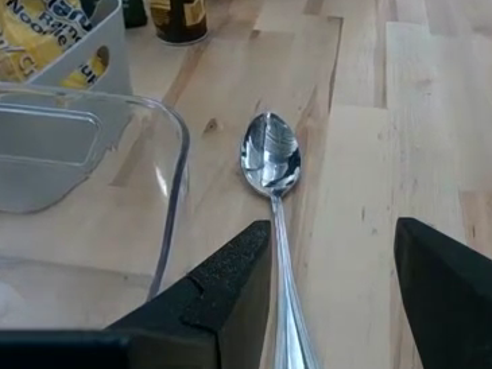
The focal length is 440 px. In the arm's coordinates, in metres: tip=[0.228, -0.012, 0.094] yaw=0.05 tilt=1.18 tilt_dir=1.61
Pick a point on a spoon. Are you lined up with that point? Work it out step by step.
Spoon: pixel (270, 170)
Where the gripper would land if lowered vertically: below the picture
Offset right in the picture ≈ -0.023 m
Offset up in the picture ≈ 0.125 m
Picture right, in the arm's axes = (cos(yaw), sin(yaw)) = (cos(0.05), sin(0.05)) = (0.999, 0.050)
Picture up, in the arm's axes = (-sin(yaw), cos(yaw)) = (-0.050, 0.999)
Move = offset right · picture right + offset up · picture up = -0.023 · (0.999, 0.050) + 0.125 · (-0.050, 0.999) = (-0.029, 0.124) m
New position = tip + move = (0.228, -0.012) + (-0.029, 0.124) = (0.199, 0.112) m
Distance to move = √((-0.029)² + 0.124²) = 0.127 m
Lined up (within 0.02 m)? 0.127 ≥ 0.02, so no
